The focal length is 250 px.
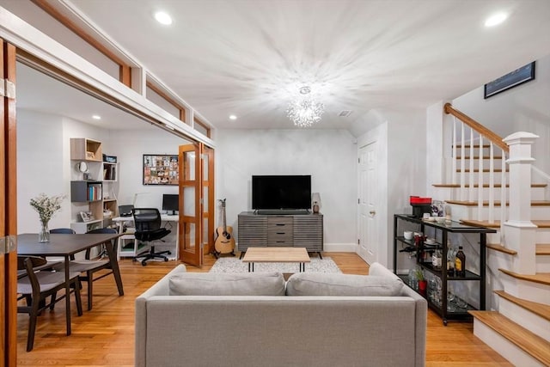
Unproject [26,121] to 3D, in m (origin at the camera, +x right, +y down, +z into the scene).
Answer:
(-3.76, -0.94, 3.80)

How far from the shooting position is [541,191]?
2979 millimetres

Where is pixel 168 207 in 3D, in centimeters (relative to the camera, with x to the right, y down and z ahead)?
(-212, 48, 498)

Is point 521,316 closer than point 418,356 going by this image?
No

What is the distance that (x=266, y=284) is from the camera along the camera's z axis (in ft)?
5.20

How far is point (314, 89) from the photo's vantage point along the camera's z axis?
9.53ft

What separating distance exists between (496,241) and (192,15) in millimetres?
3332

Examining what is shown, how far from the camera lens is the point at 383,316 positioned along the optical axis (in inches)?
56.2

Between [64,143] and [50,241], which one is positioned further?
[64,143]

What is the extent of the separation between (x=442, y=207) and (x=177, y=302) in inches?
123

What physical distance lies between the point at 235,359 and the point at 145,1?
2.18 meters

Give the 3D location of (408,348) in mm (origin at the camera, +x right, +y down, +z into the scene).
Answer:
(761, 939, 1429)

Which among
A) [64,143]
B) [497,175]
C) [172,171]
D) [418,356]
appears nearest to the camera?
[418,356]

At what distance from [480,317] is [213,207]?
412cm

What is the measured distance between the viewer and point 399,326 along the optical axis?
1.43m

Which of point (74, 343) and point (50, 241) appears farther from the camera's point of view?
point (50, 241)

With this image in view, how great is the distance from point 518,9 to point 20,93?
4.91 m

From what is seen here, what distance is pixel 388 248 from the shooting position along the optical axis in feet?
12.3

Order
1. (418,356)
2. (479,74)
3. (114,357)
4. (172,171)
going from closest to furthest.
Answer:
1. (418,356)
2. (114,357)
3. (479,74)
4. (172,171)

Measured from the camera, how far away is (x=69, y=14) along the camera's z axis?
5.21 ft

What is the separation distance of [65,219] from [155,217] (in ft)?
4.66

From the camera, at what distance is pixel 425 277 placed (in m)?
3.37

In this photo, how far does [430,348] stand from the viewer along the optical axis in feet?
6.93
